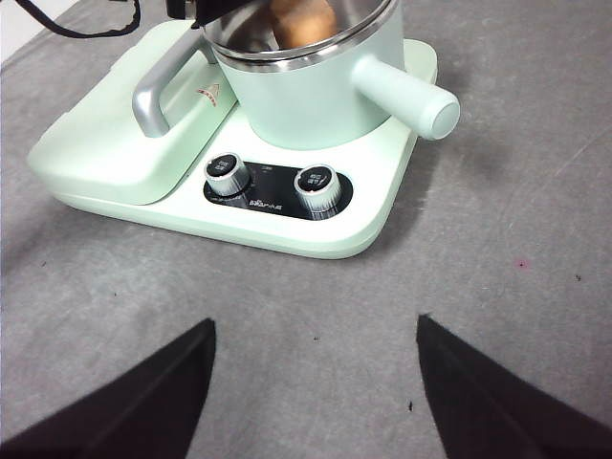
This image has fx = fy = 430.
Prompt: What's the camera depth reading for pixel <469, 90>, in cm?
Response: Roughly 45 cm.

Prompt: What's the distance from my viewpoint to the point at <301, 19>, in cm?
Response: Roughly 34 cm.

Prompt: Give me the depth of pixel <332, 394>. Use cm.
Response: Roughly 30 cm.

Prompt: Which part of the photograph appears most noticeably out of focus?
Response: The dark gripper fingers at the bottom.

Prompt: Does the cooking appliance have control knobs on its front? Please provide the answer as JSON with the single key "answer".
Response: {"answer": "yes"}

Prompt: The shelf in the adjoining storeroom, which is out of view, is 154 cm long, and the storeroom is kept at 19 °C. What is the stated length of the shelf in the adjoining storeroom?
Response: 154 cm

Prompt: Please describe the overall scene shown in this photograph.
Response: A pale green cooking appliance rests on a grey surface, with a matching pot on its right side and a flat cover with a metallic handle on its left. A rounded brown object is inside the pot, and a dark object with a cable is visible at the top edge. Two dark, blurred gripper fingers extend into view from the bottom.

